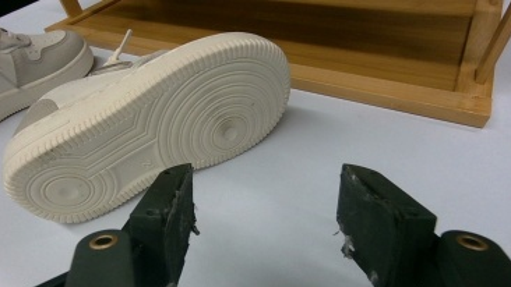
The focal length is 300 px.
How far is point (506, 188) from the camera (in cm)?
15.7
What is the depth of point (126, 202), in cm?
18.3
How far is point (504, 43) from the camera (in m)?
0.18
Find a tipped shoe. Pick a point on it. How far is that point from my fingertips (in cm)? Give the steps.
Where the fingertips would meet: at (263, 184), depth ~ 11.2 cm
Tipped shoe: at (145, 119), depth ~ 15.1 cm
Ahead = object depth - fingertip depth = 15.1 - 11.2 = 3.9 cm
Right of the fingertips ~ -5.6 cm
Down from the fingertips ~ -3.0 cm
Total distance = sqrt(ahead**2 + right**2 + down**2) = sqrt(3.9**2 + (-5.6)**2 + (-3.0)**2) = 7.5 cm
